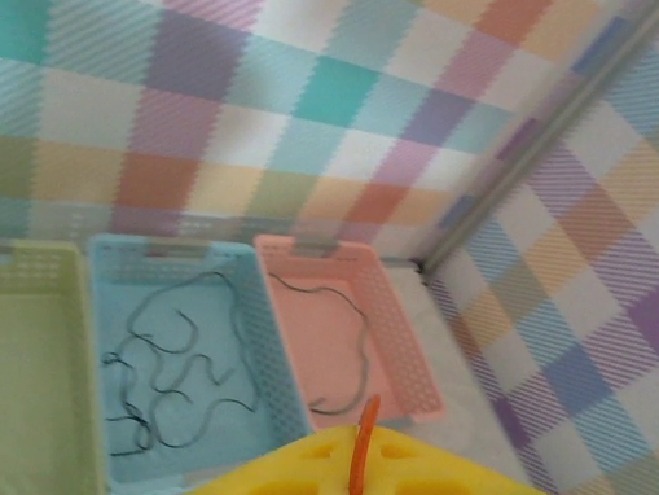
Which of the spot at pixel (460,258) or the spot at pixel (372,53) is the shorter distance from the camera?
the spot at pixel (372,53)
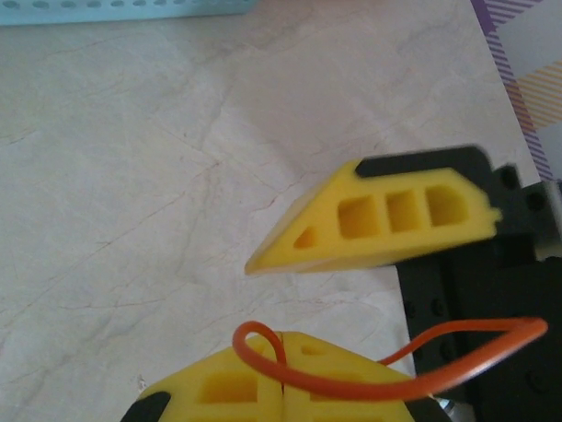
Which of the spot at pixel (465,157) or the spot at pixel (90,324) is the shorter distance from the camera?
the spot at pixel (465,157)
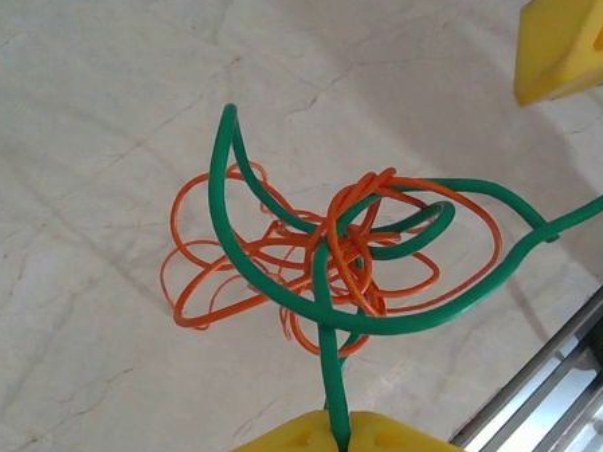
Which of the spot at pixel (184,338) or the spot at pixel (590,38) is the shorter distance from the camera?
the spot at pixel (590,38)
